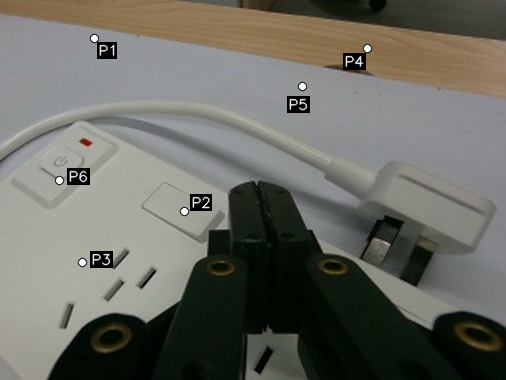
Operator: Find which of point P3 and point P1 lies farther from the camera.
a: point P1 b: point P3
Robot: a
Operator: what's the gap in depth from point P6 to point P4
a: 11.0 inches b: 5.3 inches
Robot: b
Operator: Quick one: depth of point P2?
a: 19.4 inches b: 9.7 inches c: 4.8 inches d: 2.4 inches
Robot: c
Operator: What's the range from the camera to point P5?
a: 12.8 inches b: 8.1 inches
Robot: b
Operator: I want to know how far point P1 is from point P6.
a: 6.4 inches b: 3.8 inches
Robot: a
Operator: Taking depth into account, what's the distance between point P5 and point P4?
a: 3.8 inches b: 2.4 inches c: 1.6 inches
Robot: a
